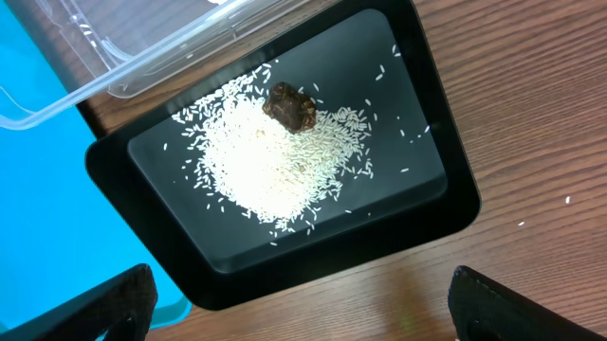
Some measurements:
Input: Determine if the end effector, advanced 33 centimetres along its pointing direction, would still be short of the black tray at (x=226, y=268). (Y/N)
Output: N.
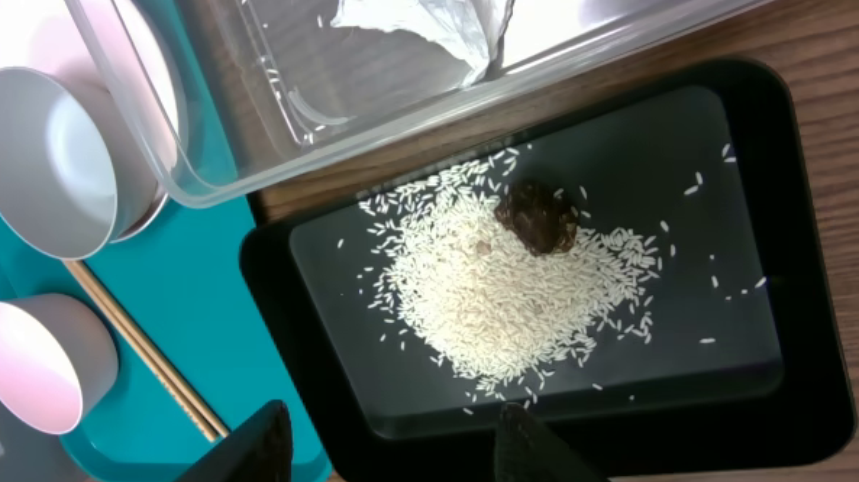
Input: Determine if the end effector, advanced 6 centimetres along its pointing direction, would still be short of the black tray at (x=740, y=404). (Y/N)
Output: Y.
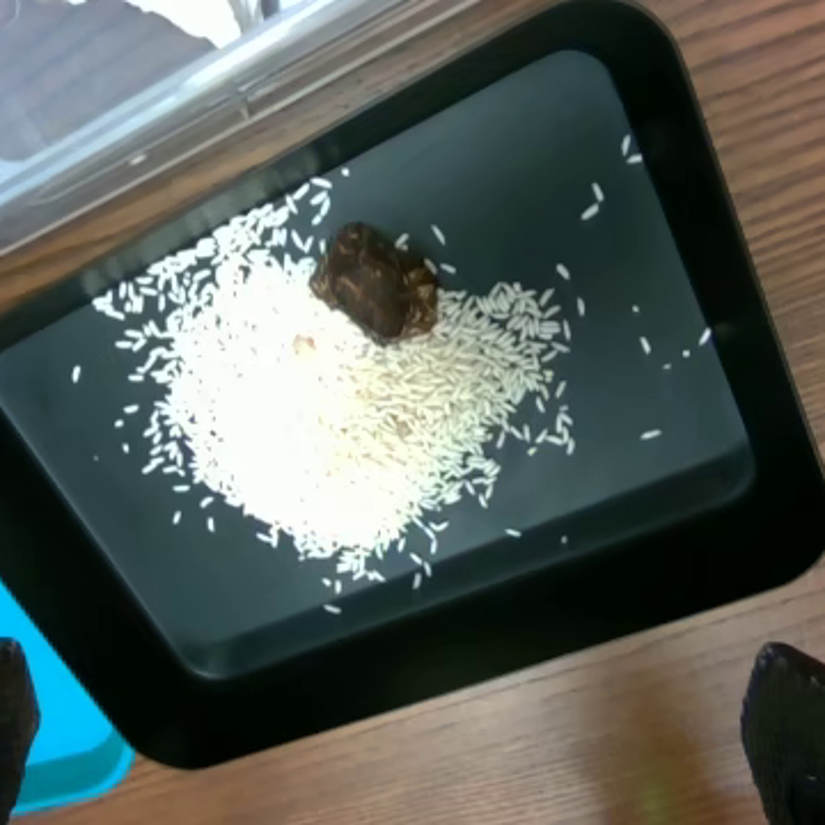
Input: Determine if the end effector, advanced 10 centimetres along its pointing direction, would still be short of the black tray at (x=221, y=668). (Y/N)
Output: Y.
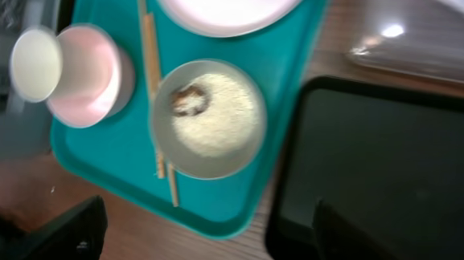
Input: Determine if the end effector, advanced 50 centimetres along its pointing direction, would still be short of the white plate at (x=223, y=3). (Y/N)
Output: N.
